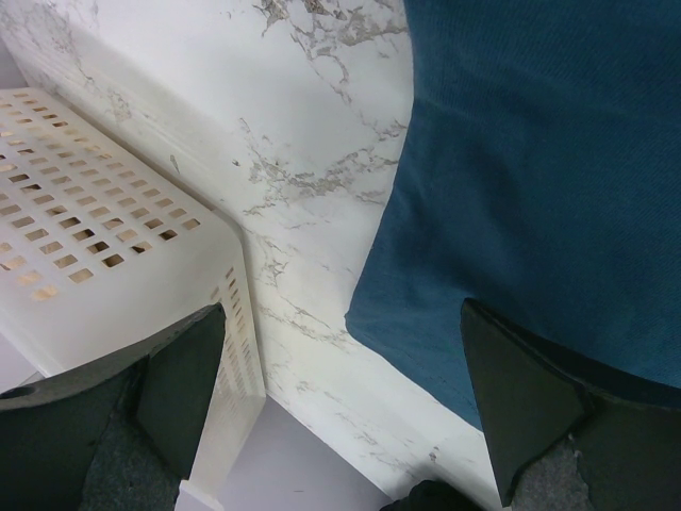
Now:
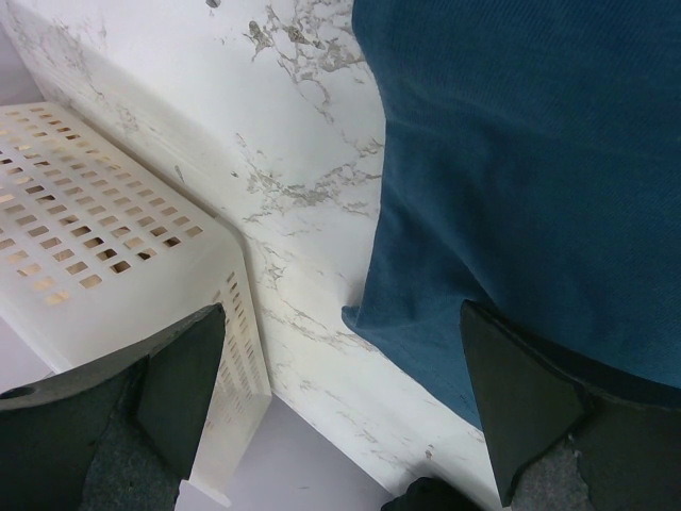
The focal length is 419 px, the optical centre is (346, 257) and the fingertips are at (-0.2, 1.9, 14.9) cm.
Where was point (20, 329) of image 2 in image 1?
[3, 327]
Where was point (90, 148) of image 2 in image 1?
[79, 136]
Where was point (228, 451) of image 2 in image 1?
[221, 455]
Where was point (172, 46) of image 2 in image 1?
[172, 22]
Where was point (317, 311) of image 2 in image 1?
[320, 308]
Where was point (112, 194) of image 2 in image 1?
[103, 184]
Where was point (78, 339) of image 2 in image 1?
[66, 337]
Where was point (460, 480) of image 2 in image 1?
[464, 483]
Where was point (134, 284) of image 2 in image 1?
[127, 279]
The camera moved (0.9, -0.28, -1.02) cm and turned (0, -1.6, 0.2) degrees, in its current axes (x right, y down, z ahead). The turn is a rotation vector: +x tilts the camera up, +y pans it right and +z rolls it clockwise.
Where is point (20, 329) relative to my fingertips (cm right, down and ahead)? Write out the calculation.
Match in image 1: (3, 327)
Lens distortion: small
With the camera's turn undone = (3, 327) rotated by (0, 1.6, -0.2) degrees = (22, 327)
Shift in x = 22 − 20 = 2 px, too small to triangulate
Estimated depth ≈ 15.2 cm
Right of the camera ≈ -12.0 cm
Down from the camera ≈ 2.7 cm
From the fingertips = (right, down, depth) − fingertips = (-12.0, 2.7, 15.2) − (-0.2, 1.9, 14.9) = (-11.8, 0.8, 0.3) cm
Between the fingers? no
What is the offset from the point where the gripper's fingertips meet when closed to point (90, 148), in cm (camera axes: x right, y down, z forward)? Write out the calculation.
Match in image 1: (79, 136)
Lens distortion: small
With the camera's turn undone = (79, 136) rotated by (0, 1.6, -0.2) degrees = (95, 139)
Shift in y = 139 − 148 = -9 px, too small to triangulate
Estimated depth ≈ 25.5 cm
Right of the camera ≈ -15.8 cm
Down from the camera ≈ -6.7 cm
From the fingertips = (right, down, depth) − fingertips = (-15.8, -6.7, 25.5) − (-0.2, 1.9, 14.9) = (-15.6, -8.6, 10.6) cm
Between the fingers? no
